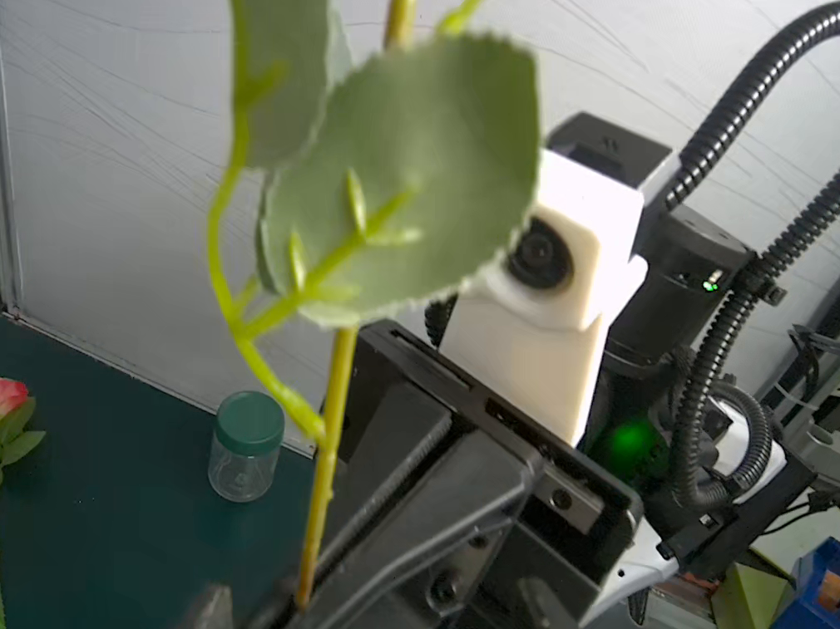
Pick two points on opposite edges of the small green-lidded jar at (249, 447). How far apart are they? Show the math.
Actual span ≈ 8.0 cm
Edge pixels: (212, 441), (279, 453)
Span in the image = √((279 − 212)² + (453 − 441)²) = 68 px
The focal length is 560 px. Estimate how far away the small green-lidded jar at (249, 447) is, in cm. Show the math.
Distance = focal length × actual span ÷ span in the image = 560 × 8.0 ÷ 68 = 65.9 cm
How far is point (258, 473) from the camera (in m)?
0.688
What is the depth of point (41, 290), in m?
0.875
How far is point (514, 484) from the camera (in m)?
0.144
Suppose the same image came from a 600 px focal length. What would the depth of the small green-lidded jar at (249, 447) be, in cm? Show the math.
Distance = focal length × actual span ÷ span in the image = 600 × 8.0 ÷ 68 = 70.6 cm
